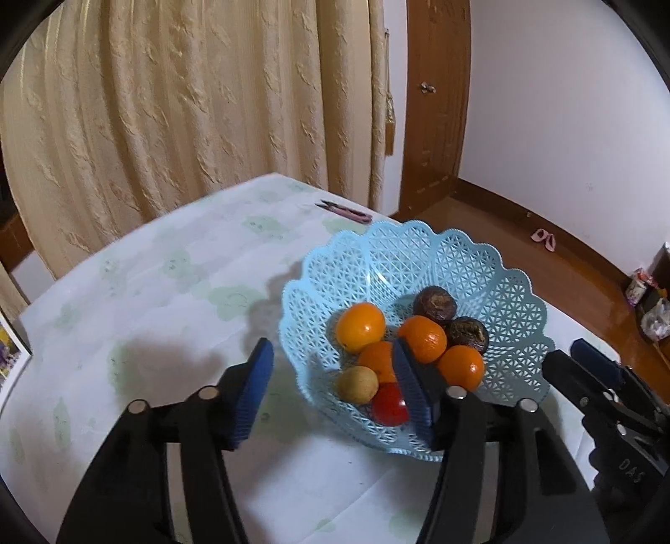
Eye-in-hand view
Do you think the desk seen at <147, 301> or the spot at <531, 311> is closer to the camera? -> The spot at <531, 311>.
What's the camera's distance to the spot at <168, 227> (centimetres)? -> 37.1 cm.
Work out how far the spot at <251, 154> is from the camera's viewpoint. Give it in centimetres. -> 70.2 cm.
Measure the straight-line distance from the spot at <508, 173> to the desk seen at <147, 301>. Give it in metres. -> 2.498 m.
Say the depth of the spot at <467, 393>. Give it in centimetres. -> 7.0 cm.
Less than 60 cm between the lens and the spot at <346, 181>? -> No.
